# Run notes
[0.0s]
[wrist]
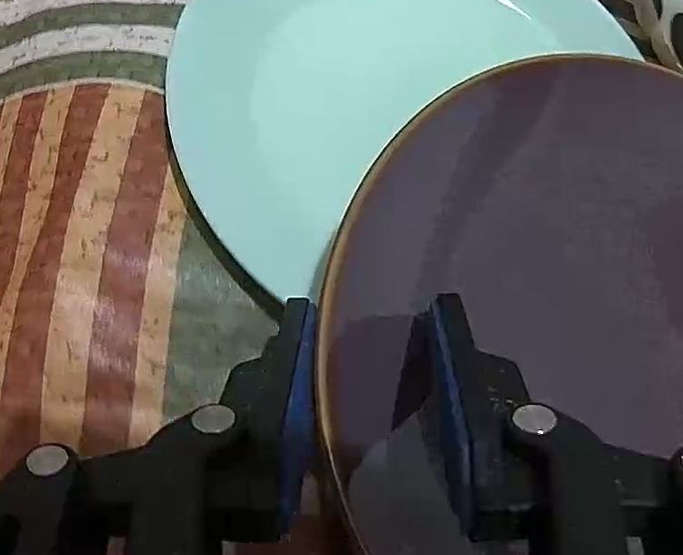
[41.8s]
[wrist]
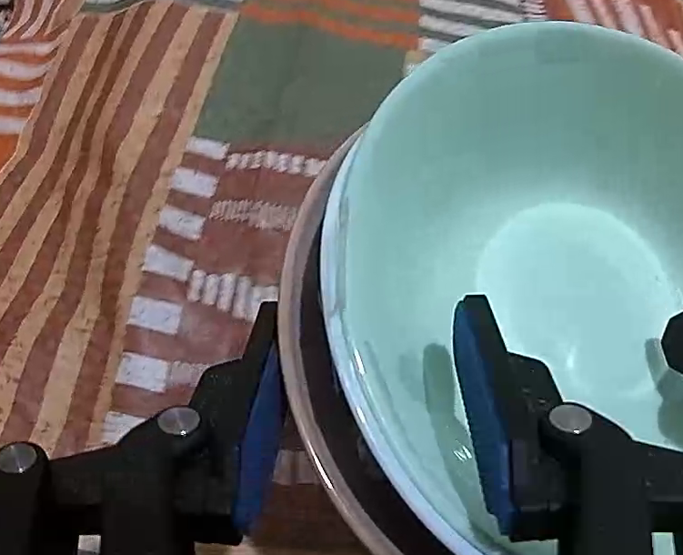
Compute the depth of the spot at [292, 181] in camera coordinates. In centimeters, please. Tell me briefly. Roughly 26.3 centimetres.
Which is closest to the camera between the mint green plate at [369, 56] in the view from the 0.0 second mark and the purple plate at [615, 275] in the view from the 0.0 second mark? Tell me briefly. Looks like the purple plate.
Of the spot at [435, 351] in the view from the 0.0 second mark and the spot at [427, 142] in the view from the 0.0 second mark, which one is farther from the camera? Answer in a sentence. I'd go with the spot at [427, 142] in the view from the 0.0 second mark.
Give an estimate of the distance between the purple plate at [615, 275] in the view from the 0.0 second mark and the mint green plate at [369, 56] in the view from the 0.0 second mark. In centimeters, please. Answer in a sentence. I'd say 10.9 centimetres.
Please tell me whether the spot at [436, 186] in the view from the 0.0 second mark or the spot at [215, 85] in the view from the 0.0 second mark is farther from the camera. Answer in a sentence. The more distant is the spot at [215, 85] in the view from the 0.0 second mark.
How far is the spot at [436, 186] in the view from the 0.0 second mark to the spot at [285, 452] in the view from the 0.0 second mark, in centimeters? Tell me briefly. Just about 7.9 centimetres.
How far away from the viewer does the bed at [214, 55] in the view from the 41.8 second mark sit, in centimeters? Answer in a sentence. I'd estimate 29.5 centimetres.
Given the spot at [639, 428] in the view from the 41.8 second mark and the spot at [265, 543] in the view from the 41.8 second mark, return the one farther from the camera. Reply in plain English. Probably the spot at [265, 543] in the view from the 41.8 second mark.
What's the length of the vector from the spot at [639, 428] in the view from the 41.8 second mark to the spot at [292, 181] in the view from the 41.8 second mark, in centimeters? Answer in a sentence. That's roughly 18.7 centimetres.
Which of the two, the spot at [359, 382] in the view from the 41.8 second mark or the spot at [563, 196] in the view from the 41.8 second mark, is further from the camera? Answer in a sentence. The spot at [563, 196] in the view from the 41.8 second mark is more distant.
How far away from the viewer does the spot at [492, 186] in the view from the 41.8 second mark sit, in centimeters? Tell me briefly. 15.5 centimetres.
